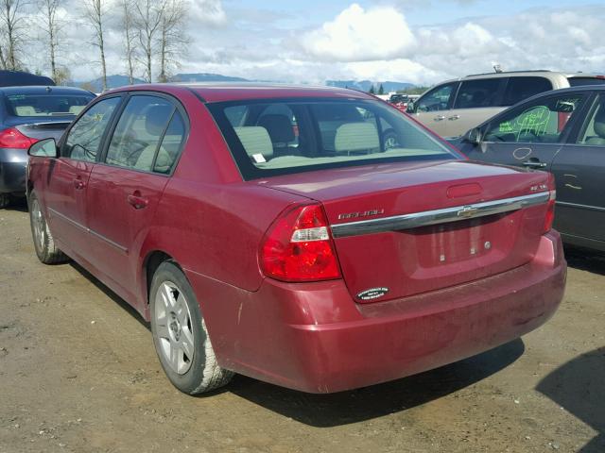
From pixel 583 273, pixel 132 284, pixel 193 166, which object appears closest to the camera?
pixel 193 166

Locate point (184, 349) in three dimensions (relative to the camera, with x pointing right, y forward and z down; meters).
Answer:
(-0.61, 3.43, 0.63)

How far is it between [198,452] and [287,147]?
5.14 feet

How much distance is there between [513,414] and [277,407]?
117cm

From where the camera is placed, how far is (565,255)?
6.35 metres

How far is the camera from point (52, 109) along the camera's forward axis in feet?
30.4

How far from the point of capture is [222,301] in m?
2.97

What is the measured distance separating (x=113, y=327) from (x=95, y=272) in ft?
1.41

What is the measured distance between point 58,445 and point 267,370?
1.06 metres

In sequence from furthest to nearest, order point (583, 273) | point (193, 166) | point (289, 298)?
point (583, 273)
point (193, 166)
point (289, 298)

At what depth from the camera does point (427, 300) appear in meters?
2.88

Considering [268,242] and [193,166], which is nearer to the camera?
[268,242]

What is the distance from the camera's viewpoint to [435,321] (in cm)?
282

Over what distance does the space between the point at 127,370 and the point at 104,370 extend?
133 millimetres

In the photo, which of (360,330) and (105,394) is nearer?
(360,330)

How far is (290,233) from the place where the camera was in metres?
2.66

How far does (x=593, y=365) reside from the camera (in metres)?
3.81

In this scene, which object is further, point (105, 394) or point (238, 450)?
point (105, 394)

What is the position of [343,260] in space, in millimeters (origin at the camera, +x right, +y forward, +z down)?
(166, 2693, 140)

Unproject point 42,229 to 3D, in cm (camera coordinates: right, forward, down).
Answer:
(-234, 597, 3)

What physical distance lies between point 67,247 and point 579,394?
380 cm

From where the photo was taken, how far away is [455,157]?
373cm

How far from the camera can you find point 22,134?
8.48 metres
